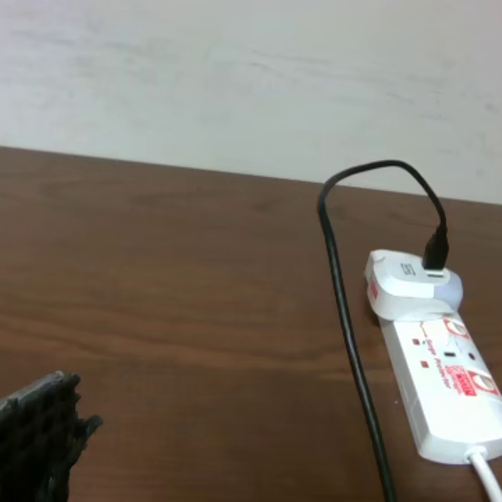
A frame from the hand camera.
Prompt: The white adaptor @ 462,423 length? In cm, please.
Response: 15.5 centimeters.

